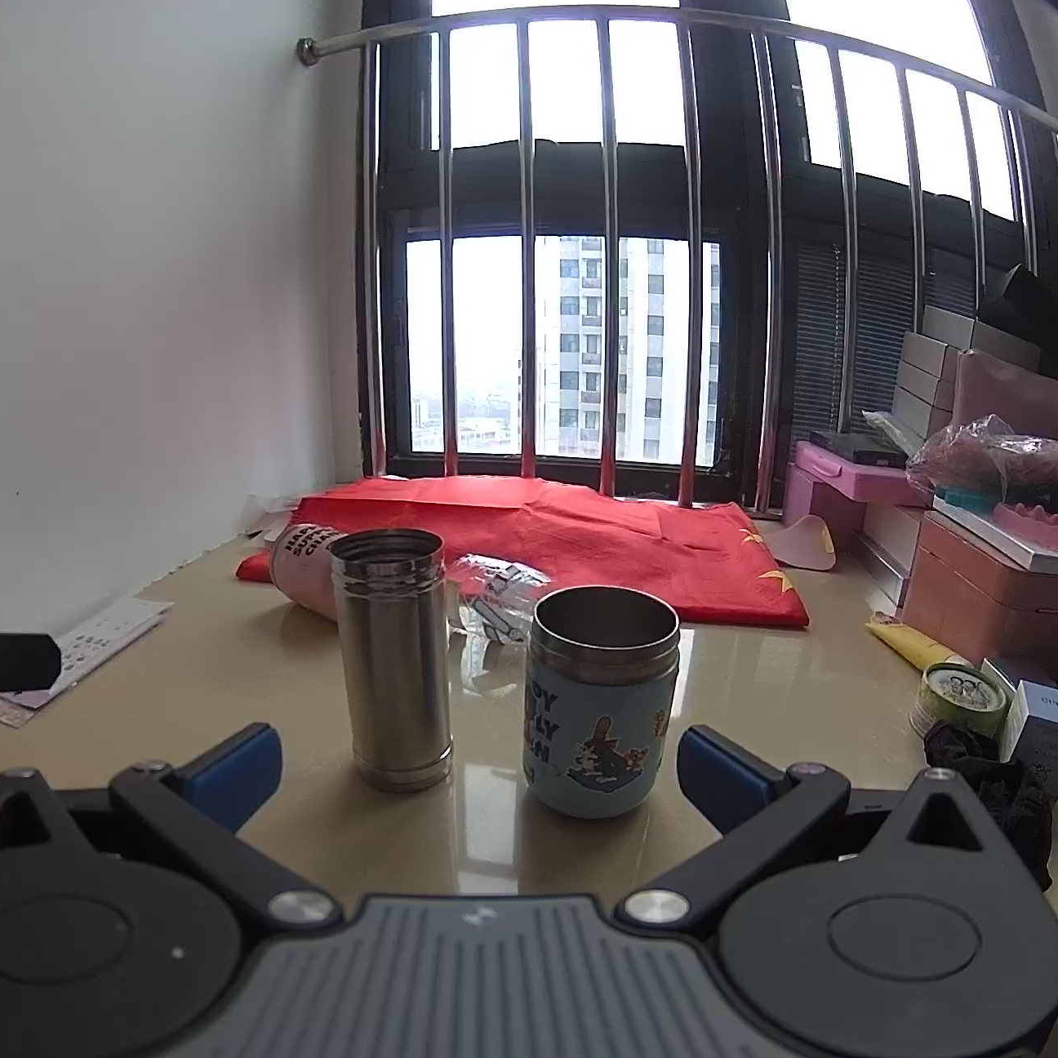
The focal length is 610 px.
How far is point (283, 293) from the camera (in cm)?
90.0
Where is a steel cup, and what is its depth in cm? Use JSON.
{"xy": [394, 655], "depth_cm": 33.5}
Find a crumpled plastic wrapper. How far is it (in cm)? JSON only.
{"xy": [500, 597], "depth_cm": 51.4}
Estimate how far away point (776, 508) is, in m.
0.944
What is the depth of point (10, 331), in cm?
41.7
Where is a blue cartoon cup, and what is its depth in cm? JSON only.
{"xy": [602, 700], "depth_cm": 28.9}
